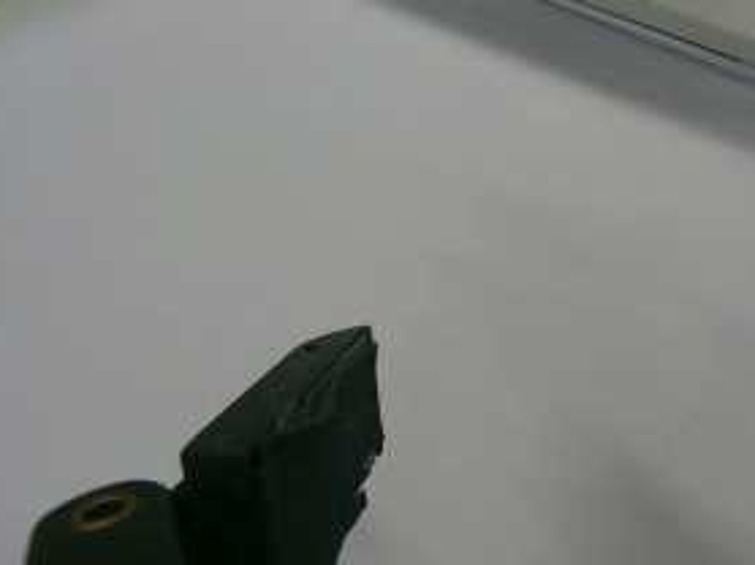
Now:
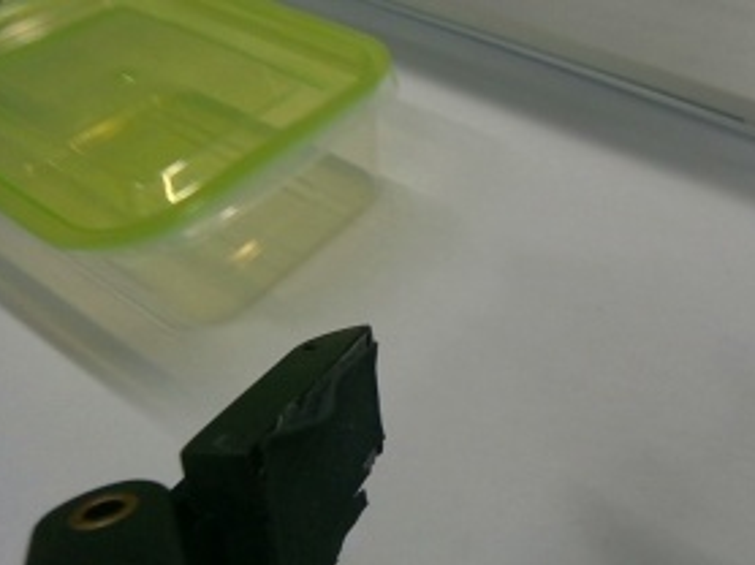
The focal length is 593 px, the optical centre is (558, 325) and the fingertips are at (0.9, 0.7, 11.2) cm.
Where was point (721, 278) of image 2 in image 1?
[714, 232]
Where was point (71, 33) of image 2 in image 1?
out of view
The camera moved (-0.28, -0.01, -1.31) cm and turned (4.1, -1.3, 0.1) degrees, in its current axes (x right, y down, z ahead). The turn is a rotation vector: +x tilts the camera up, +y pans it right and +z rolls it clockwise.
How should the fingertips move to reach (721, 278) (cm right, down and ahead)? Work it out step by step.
Same point in image 1: (714, 232)
Lens distortion: small
With the camera's turn undone = (714, 232) rotated by (-4.1, 1.3, -0.1) degrees = (727, 274)
Shift in x = 727 - 721 = 6 px, too small to triangulate
Depth by eye ~ 19.7 cm
Right of the camera = (x - centre x) * depth / focal length = (721 - 558) * 19.7 / 593 = 5.4 cm
Down from the camera = (y - centre y) * depth / focal length = (278 - 325) * 19.7 / 593 = -1.6 cm
From the fingertips = (right, down, depth) - fingertips = (5.4, -1.6, 19.7) - (0.9, 0.7, 11.2) = (4.5, -2.3, 8.5) cm
Between the fingers? no
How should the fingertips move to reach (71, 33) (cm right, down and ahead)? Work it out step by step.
Same point in image 1: out of view, so can't triangulate
Depth by eye ~ 21.9 cm
Right of the camera ~ -18.1 cm
Down from the camera ~ -10.9 cm
From the fingertips = (right, down, depth) - fingertips = (-18.1, -10.9, 21.9) - (0.9, 0.7, 11.2) = (-19.0, -11.6, 10.7) cm
Between the fingers? no
